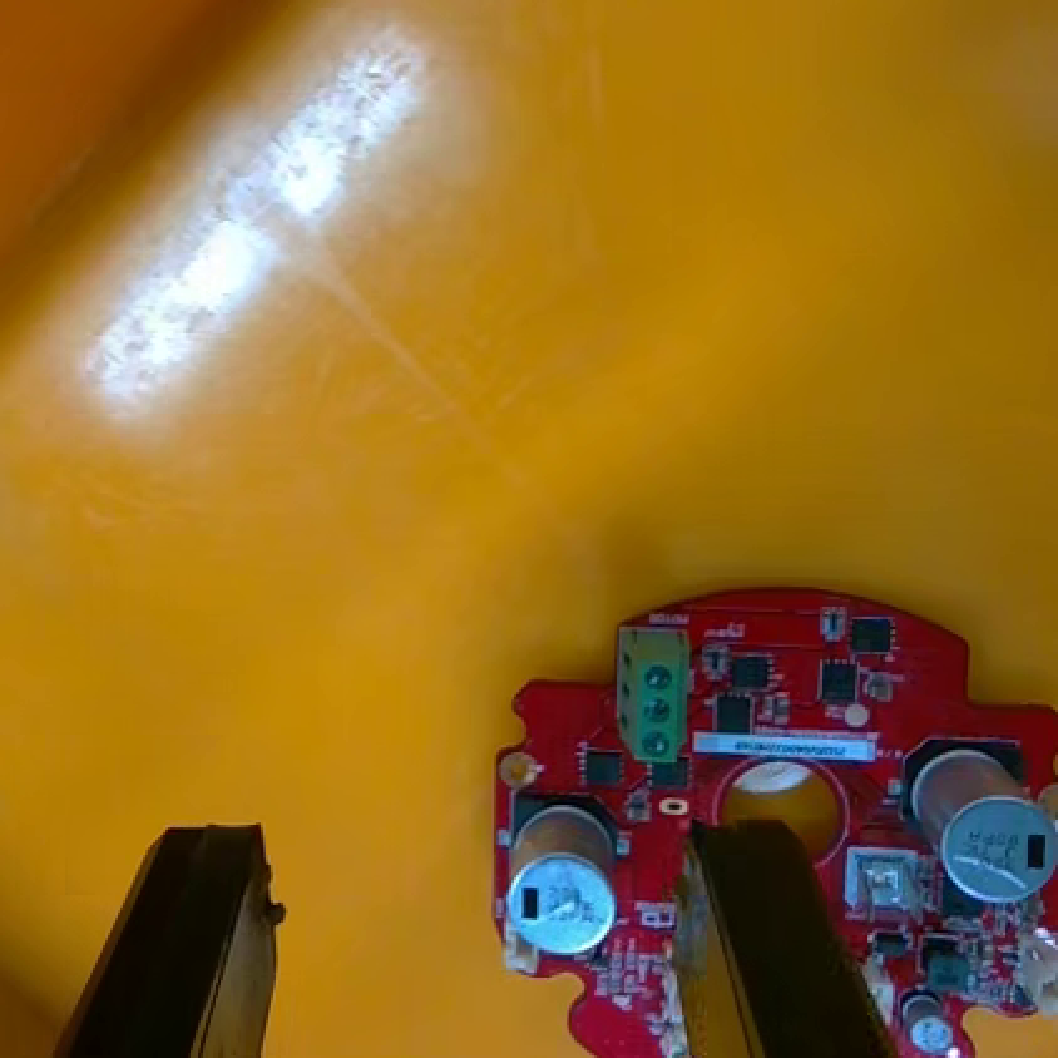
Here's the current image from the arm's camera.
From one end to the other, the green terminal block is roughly 0.020 meters.
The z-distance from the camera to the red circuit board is 0.154 meters.
